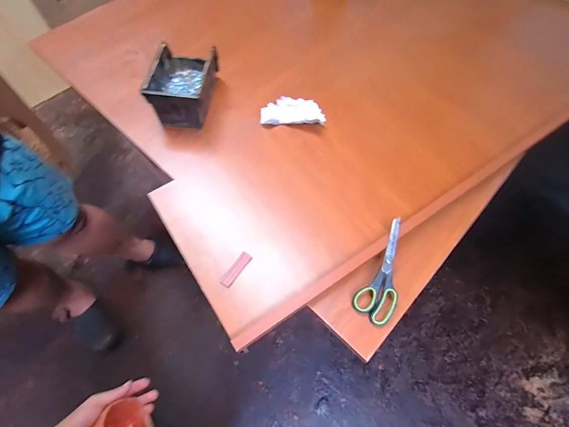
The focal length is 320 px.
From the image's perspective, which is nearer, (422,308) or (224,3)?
(224,3)

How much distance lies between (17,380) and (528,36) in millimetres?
2092

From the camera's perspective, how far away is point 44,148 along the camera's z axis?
1563 millimetres

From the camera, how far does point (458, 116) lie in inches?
32.33

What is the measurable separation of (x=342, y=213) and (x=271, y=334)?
0.717 meters

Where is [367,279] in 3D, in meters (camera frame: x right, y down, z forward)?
(0.157, 0.126, 0.630)

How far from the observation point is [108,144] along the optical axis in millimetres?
1589

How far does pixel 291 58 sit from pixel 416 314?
39.94 inches

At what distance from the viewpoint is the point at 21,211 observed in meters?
0.637

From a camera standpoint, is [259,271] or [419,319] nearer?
[259,271]

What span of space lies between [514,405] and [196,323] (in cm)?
114.3

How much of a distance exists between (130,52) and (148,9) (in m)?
0.166

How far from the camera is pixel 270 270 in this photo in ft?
2.007

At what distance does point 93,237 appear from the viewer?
1.315 m

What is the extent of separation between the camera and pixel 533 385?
3.891ft

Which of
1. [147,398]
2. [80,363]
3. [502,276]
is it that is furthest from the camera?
[502,276]

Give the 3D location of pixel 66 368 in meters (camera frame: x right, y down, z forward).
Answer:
(-0.791, 0.563, 1.121)

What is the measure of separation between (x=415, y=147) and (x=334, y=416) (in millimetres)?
911

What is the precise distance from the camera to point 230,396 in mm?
1112

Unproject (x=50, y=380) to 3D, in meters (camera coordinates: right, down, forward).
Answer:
(-0.843, 0.599, 1.106)

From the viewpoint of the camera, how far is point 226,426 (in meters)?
1.067

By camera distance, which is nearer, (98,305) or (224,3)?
(224,3)

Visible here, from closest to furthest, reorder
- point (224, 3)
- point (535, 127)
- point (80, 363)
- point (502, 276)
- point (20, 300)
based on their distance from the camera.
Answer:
point (535, 127) < point (20, 300) < point (224, 3) < point (80, 363) < point (502, 276)
